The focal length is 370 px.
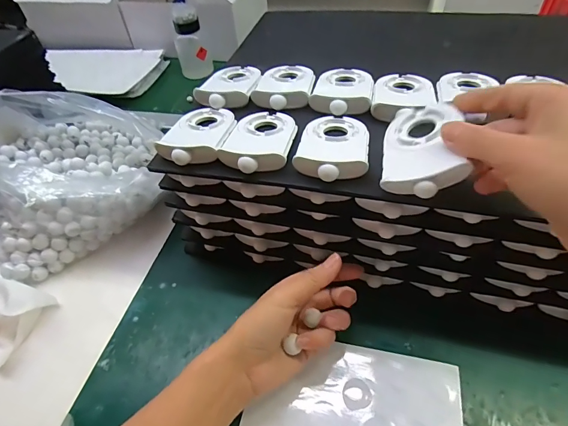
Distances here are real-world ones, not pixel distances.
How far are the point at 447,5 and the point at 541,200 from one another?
1.234 metres

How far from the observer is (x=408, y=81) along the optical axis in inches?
14.84

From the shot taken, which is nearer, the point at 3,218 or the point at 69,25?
the point at 3,218

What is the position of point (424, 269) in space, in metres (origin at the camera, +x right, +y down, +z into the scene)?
(0.133, 0.054, 0.352)

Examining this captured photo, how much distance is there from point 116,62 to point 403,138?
657 millimetres

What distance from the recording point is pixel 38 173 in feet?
1.335

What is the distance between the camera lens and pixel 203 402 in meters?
0.268

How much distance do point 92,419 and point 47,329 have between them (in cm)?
10.6

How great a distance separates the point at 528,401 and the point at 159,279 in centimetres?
35.9

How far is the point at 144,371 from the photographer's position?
33.9cm

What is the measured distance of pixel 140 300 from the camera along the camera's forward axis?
390mm

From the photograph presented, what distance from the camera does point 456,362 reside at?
32.7cm

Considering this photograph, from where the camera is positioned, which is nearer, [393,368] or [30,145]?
[393,368]

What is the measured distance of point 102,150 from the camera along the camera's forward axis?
0.488 meters

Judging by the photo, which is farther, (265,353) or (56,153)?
(56,153)

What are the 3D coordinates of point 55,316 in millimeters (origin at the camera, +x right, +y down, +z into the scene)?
(-232, 105, 376)

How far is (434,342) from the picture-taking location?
1.110 feet

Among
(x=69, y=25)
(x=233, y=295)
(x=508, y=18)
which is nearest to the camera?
(x=233, y=295)

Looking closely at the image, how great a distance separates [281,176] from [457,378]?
22.8 centimetres

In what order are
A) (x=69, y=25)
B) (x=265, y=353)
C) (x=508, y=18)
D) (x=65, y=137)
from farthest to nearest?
(x=69, y=25)
(x=65, y=137)
(x=508, y=18)
(x=265, y=353)

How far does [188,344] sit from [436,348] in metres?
0.230

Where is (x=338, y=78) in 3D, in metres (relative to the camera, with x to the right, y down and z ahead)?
(0.057, -0.142, 0.392)

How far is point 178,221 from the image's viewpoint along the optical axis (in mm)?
394
